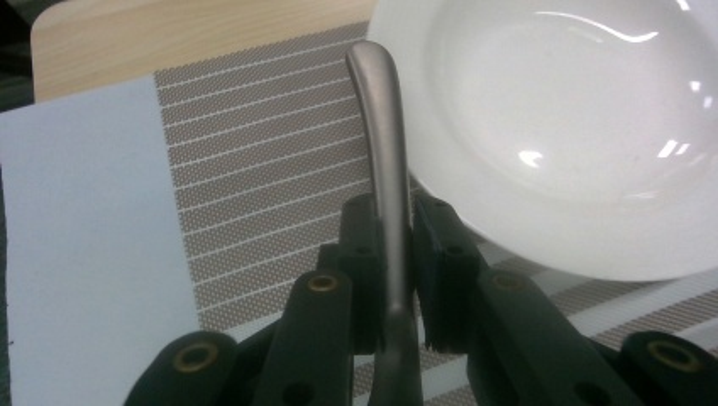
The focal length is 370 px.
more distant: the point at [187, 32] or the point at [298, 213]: point at [187, 32]
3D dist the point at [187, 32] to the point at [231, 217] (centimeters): 14.6
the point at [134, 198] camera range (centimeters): 18.6
